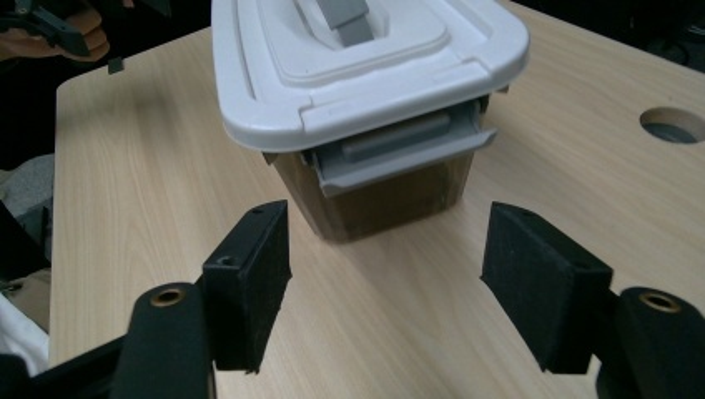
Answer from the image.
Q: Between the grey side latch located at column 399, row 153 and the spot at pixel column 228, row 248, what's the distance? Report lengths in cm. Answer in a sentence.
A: Taking depth into account, the grey side latch located at column 399, row 153 and the spot at pixel column 228, row 248 are 12.8 cm apart.
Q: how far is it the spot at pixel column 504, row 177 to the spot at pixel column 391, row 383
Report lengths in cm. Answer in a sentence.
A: The segment joining the spot at pixel column 504, row 177 and the spot at pixel column 391, row 383 has a length of 18.5 cm.
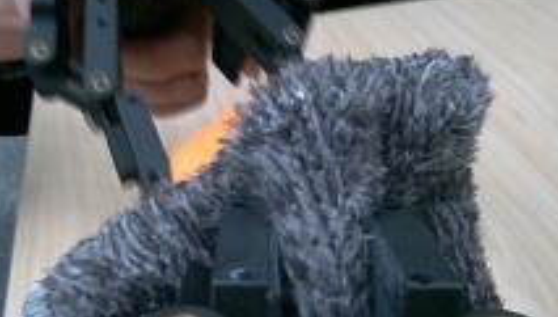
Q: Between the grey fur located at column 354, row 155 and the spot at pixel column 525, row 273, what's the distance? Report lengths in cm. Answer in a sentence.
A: Taking depth into account, the grey fur located at column 354, row 155 and the spot at pixel column 525, row 273 are 24.6 cm apart.
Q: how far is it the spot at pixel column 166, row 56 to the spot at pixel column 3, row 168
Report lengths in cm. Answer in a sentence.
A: The segment joining the spot at pixel column 166, row 56 and the spot at pixel column 3, row 168 has a length of 145.9 cm.
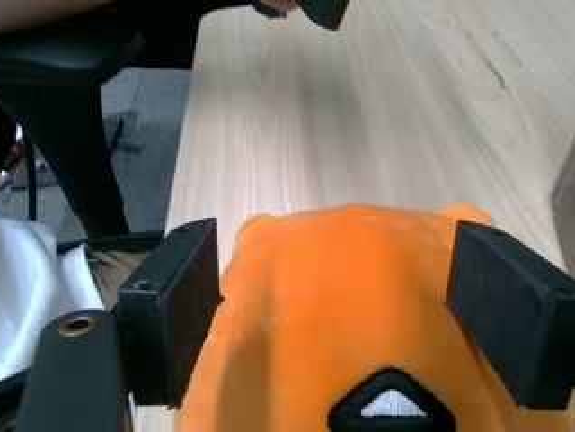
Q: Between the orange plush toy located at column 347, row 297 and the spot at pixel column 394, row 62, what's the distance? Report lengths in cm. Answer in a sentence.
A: Taking depth into account, the orange plush toy located at column 347, row 297 and the spot at pixel column 394, row 62 are 30.2 cm apart.
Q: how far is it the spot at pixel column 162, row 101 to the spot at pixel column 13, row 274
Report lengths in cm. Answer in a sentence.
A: The segment joining the spot at pixel column 162, row 101 and the spot at pixel column 13, row 274 has a length of 131.7 cm.
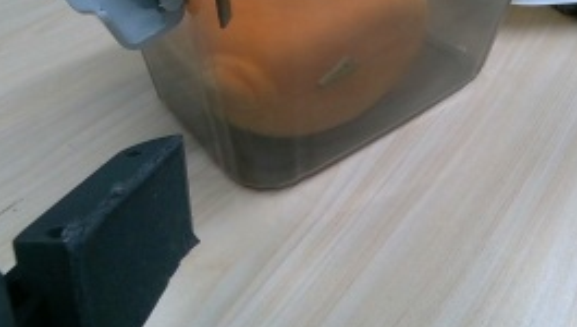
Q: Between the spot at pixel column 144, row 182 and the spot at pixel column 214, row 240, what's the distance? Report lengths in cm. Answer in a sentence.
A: Taking depth into account, the spot at pixel column 144, row 182 and the spot at pixel column 214, row 240 are 15.6 cm apart.
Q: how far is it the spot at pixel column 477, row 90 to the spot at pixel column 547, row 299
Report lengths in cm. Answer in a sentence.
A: The segment joining the spot at pixel column 477, row 90 and the spot at pixel column 547, row 299 has a length of 14.8 cm.
